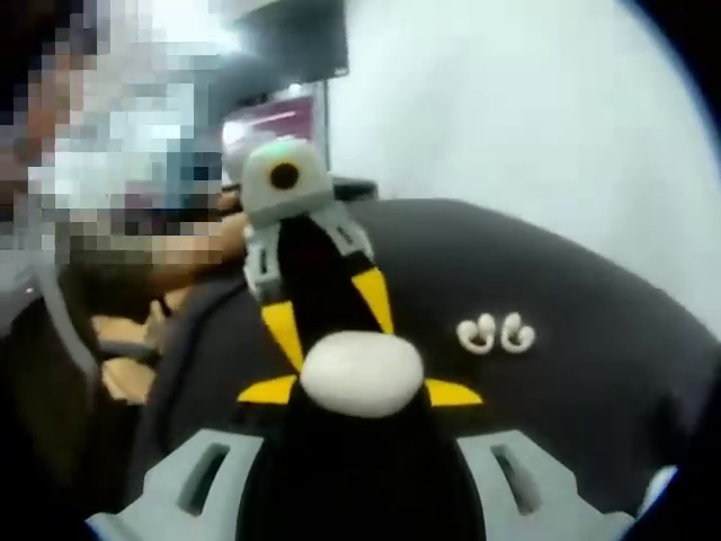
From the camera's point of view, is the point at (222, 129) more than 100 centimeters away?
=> no
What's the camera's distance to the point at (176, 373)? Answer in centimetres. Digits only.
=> 12.0
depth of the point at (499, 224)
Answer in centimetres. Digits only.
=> 46.2
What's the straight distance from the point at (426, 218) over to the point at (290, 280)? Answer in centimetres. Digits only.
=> 40.1
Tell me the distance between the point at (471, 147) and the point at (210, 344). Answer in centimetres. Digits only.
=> 79.1
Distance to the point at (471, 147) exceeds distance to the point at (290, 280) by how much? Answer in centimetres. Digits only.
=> 44.8
